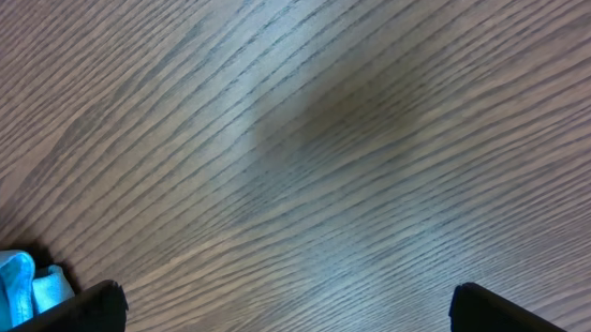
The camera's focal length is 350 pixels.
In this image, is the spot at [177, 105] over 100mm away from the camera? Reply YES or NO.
YES.
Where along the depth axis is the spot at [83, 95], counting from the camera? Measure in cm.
22.6
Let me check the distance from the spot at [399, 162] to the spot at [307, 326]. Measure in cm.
14.6
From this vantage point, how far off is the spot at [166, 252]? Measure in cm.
25.7
